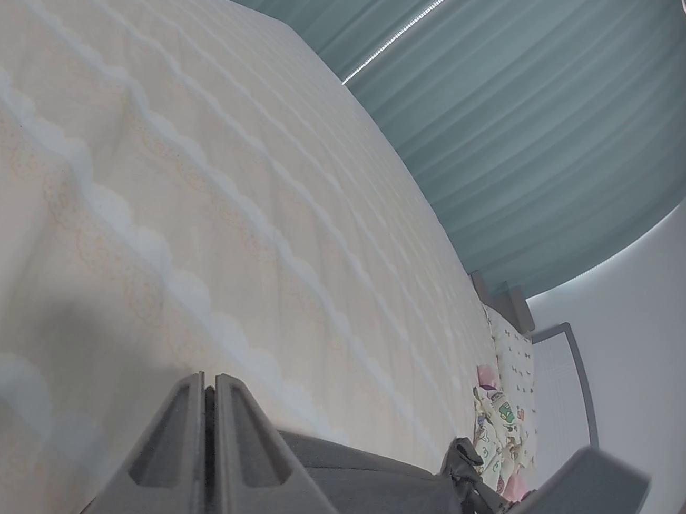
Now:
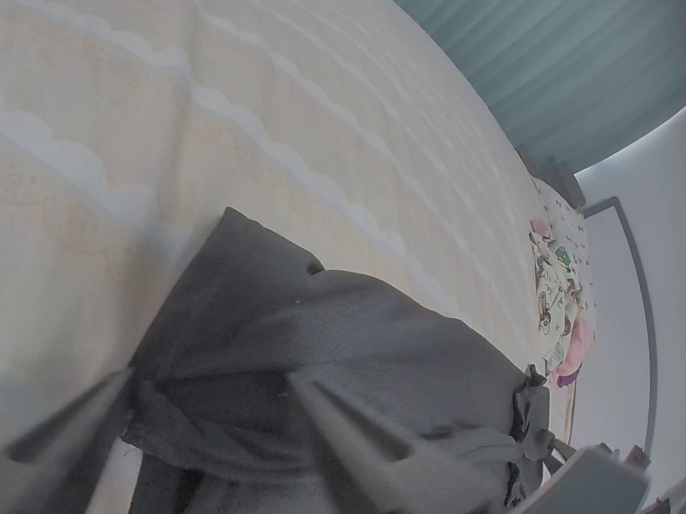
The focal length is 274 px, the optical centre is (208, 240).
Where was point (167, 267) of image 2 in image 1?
moved
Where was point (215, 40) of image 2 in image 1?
[83, 248]
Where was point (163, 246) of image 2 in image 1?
moved
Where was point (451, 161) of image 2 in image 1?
[400, 360]
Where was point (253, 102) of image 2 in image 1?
[99, 390]
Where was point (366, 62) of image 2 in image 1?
[327, 240]
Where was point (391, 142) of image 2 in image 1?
[323, 383]
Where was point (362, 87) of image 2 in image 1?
[308, 293]
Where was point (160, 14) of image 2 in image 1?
[16, 188]
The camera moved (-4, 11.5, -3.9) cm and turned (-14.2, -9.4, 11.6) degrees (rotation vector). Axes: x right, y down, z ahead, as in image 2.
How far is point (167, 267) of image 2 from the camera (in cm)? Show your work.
Same point in image 1: it moved, so can't triangulate
Depth by eye ≈ 9.9 cm
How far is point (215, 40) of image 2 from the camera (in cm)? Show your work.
Same point in image 1: (83, 248)
Lens distortion: too large to triangulate
Depth by eye ≈ 15.5 cm
